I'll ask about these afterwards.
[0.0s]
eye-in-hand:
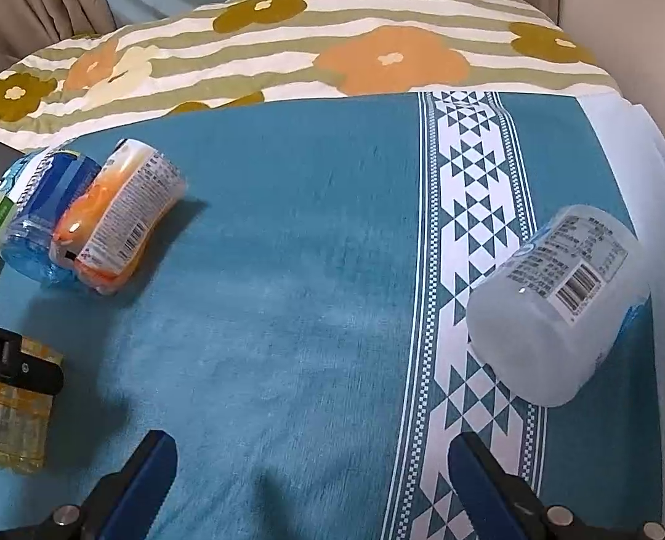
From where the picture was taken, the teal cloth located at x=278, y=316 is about 19 centimetres away.
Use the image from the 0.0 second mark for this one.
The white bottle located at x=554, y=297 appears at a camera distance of 12 centimetres.
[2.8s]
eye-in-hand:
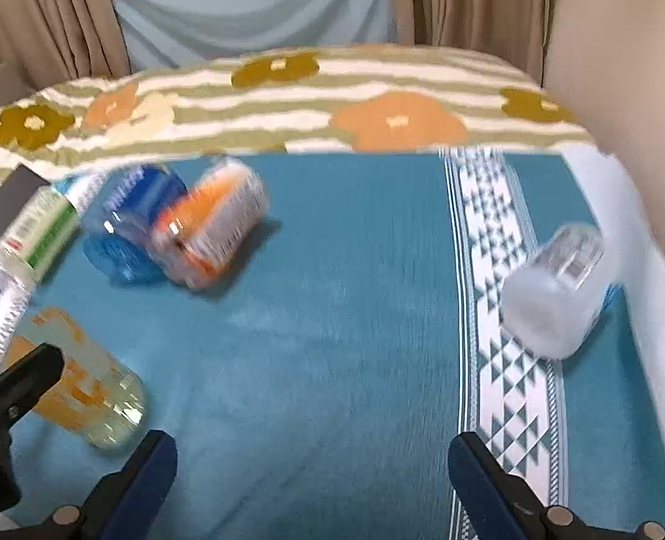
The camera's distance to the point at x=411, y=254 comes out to 27 centimetres.
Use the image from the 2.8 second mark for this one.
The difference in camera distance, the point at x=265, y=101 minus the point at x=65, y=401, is 71 centimetres.
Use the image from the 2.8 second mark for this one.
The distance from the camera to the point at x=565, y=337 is 18 centimetres.
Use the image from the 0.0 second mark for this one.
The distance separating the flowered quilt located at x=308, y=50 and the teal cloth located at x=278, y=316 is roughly 68 centimetres.
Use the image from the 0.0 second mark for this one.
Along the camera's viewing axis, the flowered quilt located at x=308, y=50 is 68 centimetres out.
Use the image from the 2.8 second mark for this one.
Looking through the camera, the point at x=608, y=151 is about 81 centimetres away.
